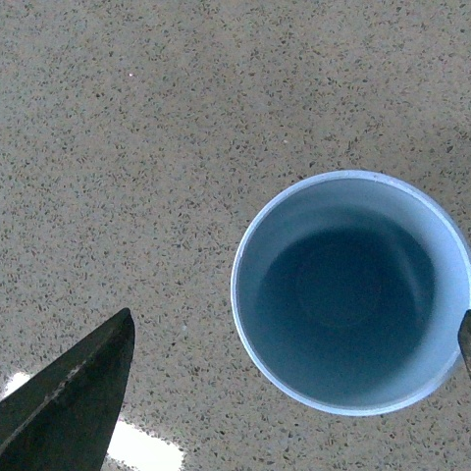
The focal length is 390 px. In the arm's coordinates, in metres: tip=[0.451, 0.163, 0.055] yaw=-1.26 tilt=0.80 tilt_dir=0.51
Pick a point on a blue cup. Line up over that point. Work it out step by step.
Blue cup: pixel (355, 284)
Going straight down, the gripper lands at: (310, 334)
Offset right in the image: about 0.025 m
Offset up in the image: about 0.029 m
Image right, in the arm's axes = (cos(yaw), sin(yaw)) = (cos(-1.26), sin(-1.26)) = (0.306, -0.952)
Image up, in the arm's axes = (-sin(yaw), cos(yaw)) = (0.952, 0.306)
Move = offset right * image right + offset up * image up = 0.025 * (0.306, -0.952) + 0.029 * (0.952, 0.306) = (0.035, -0.015) m
Target = tip + move = (0.451, 0.163) + (0.035, -0.015) = (0.486, 0.148) m
Length of the move = sqrt(0.035^2 + (-0.015)^2) = 0.038 m
Lined up before moving (within 0.02 m)? 0.038 >= 0.02, so no
